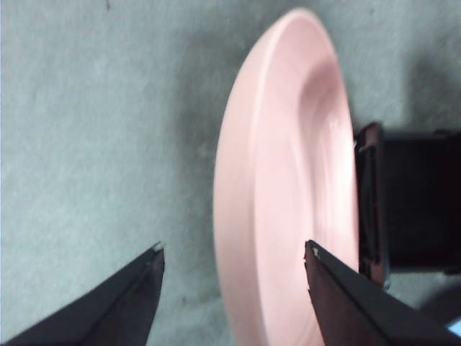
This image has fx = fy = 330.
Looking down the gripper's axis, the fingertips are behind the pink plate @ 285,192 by 0.11 metres.
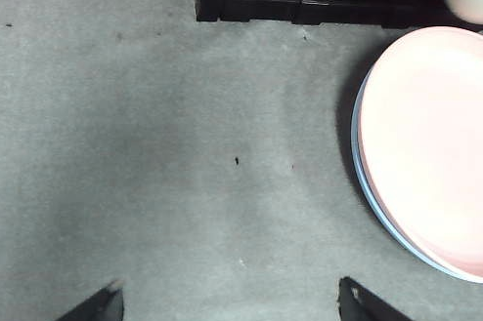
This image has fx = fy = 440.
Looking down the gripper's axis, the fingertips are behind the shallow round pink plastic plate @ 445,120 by 0.26 metres.
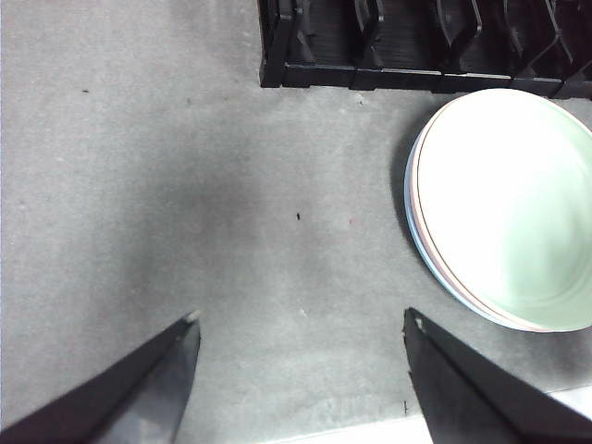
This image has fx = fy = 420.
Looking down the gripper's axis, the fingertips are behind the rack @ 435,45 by 0.31 metres.
